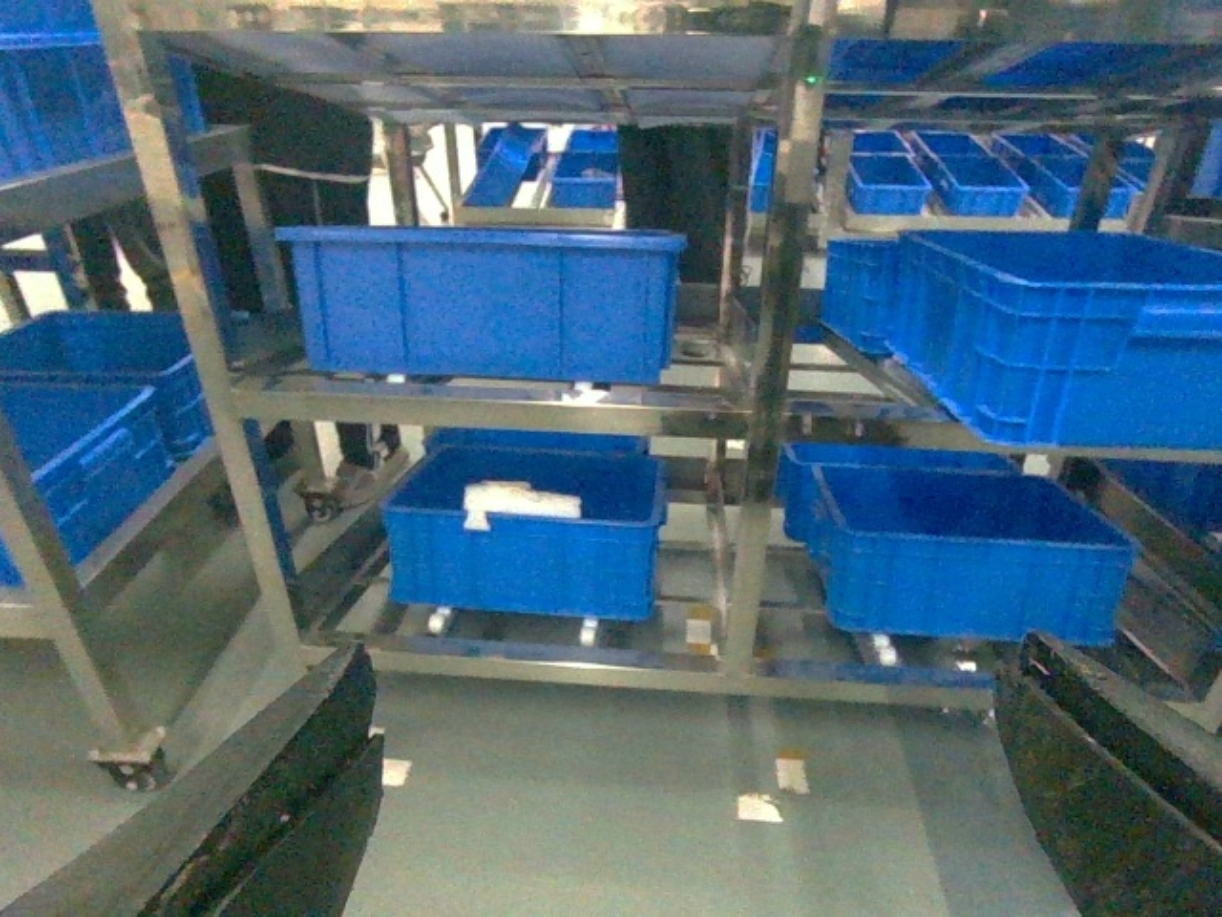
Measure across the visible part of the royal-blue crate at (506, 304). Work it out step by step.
Actual span ≈ 45.0 cm
Edges: (301, 302), (673, 307)
Span in the image = √((673 − 301)² + (307 − 302)²) = 372 px
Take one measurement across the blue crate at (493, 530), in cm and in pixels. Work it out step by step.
Actual span ≈ 40.6 cm
Edges: (387, 526), (658, 538)
Span in the image = √((658 − 387)² + (538 − 526)²) = 271 px
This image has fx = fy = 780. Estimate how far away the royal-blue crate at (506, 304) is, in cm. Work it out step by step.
Depth = focal length × actual span / span in the image = 780 × 45.0 / 372 = 94.4 cm
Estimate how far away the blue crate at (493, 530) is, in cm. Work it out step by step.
Depth = focal length × actual span / span in the image = 780 × 40.6 / 271 = 116.9 cm
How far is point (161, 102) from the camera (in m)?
0.80
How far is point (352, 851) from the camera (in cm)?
9.7
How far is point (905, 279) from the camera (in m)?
1.05
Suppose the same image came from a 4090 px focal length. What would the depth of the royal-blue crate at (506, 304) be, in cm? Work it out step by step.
Depth = focal length × actual span / span in the image = 4090 × 45.0 / 372 = 494.8 cm
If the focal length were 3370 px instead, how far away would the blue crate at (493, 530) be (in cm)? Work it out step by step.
Depth = focal length × actual span / span in the image = 3370 × 40.6 / 271 = 504.9 cm
